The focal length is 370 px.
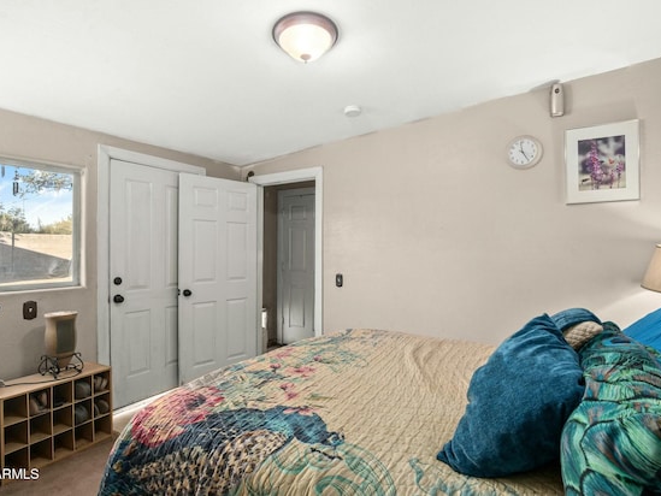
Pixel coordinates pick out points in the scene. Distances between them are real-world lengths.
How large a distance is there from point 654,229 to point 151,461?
9.14ft

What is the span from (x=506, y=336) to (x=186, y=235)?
2.72m

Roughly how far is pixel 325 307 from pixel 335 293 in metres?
0.17

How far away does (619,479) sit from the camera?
641mm

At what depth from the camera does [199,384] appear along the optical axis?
149 centimetres

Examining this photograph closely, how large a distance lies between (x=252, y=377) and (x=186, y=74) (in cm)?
171

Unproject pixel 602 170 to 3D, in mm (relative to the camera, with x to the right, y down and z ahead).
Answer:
(1722, -491, 2290)

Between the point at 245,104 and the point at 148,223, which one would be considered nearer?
the point at 245,104

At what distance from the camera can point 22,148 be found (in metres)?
2.45

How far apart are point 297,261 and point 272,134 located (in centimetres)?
205

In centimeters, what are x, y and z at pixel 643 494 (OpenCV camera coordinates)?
(55, 43, 63)

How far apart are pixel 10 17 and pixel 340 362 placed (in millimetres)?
2076

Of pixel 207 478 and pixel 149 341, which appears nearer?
pixel 207 478

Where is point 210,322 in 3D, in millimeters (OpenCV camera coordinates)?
(-1109, 685, 3465)

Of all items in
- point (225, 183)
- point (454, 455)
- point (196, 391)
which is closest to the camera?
point (454, 455)

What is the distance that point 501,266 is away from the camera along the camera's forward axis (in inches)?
103

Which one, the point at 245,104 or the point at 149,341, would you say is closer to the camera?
the point at 245,104

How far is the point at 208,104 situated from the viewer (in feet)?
8.32

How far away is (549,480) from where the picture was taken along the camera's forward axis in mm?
858

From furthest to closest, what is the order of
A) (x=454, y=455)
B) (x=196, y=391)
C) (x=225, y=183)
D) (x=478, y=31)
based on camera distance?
(x=225, y=183), (x=478, y=31), (x=196, y=391), (x=454, y=455)

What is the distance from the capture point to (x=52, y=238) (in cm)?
264

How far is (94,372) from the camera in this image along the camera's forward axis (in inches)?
97.2

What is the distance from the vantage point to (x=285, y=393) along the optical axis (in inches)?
54.4
